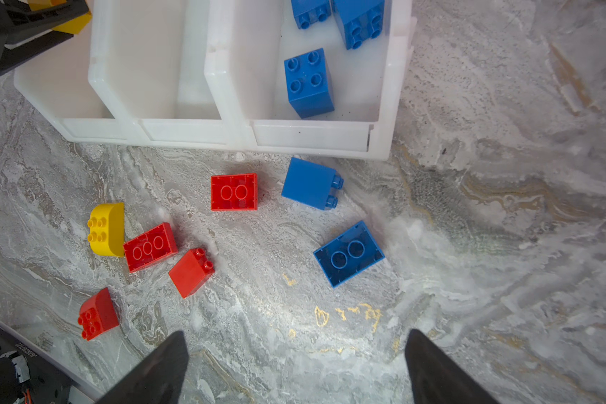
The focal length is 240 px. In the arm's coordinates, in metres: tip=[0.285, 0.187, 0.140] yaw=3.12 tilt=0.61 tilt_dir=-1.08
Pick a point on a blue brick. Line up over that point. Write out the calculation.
Blue brick: at (352, 252)
Going straight down, the gripper lands at: (333, 280)
Offset right in the image ≈ 0.016 m
Offset up in the image ≈ 0.022 m
Image right, in the arm's axes = (cos(yaw), sin(yaw)) = (cos(3.12), sin(3.12)) = (-1.000, 0.022)
Image up, in the arm's axes = (-sin(yaw), cos(yaw)) = (-0.022, -1.000)
Move = offset right × image right + offset up × image up = 0.016 × (-1.000, 0.022) + 0.022 × (-0.022, -1.000) = (-0.016, -0.022) m
New position = tip + move = (0.285, 0.187) + (-0.016, -0.022) = (0.269, 0.165) m
Length of the move = √((-0.016)² + (-0.022)²) = 0.027 m
Lined up before the move (within 0.02 m)? 0.027 ≥ 0.02, so no
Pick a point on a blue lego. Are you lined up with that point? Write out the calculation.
Blue lego: at (314, 182)
Going straight down, the gripper lands at: (333, 280)
Offset right in the image ≈ -0.013 m
Offset up in the image ≈ 0.074 m
Image right, in the arm's axes = (cos(yaw), sin(yaw)) = (cos(3.12), sin(3.12)) = (-1.000, 0.022)
Image up, in the arm's axes = (-sin(yaw), cos(yaw)) = (-0.022, -1.000)
Move = offset right × image right + offset up × image up = -0.013 × (-1.000, 0.022) + 0.074 × (-0.022, -1.000) = (0.011, -0.074) m
New position = tip + move = (0.285, 0.187) + (0.011, -0.074) = (0.296, 0.113) m
Length of the move = √(0.011² + (-0.074)²) = 0.075 m
Lined up (within 0.02 m)? 0.075 ≥ 0.02, so no
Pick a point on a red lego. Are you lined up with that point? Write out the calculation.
Red lego: at (153, 246)
Going straight down, the gripper lands at: (333, 280)
Offset right in the image ≈ -0.193 m
Offset up in the image ≈ 0.020 m
Image right, in the arm's axes = (cos(yaw), sin(yaw)) = (cos(3.12), sin(3.12)) = (-1.000, 0.022)
Image up, in the arm's axes = (-sin(yaw), cos(yaw)) = (-0.022, -1.000)
Move = offset right × image right + offset up × image up = -0.193 × (-1.000, 0.022) + 0.020 × (-0.022, -1.000) = (0.193, -0.024) m
New position = tip + move = (0.285, 0.187) + (0.193, -0.024) = (0.478, 0.163) m
Length of the move = √(0.193² + (-0.024)²) = 0.194 m
Lined up (within 0.02 m)? 0.194 ≥ 0.02, so no
